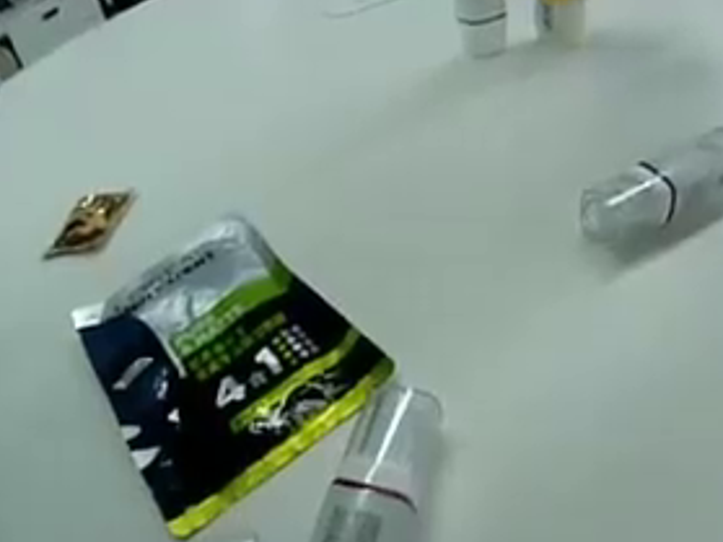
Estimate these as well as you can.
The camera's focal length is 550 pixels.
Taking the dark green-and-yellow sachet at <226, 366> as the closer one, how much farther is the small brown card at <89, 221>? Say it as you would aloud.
Twelve centimetres

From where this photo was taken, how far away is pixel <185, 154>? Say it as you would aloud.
Forty-one centimetres

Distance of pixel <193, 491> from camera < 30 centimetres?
Yes

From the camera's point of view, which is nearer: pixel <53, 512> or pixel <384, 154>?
Pixel <53, 512>

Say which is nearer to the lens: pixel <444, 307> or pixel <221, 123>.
Pixel <444, 307>

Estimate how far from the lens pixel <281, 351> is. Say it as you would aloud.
Twenty-five centimetres

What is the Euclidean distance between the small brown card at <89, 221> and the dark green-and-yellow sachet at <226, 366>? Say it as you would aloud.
Twenty centimetres

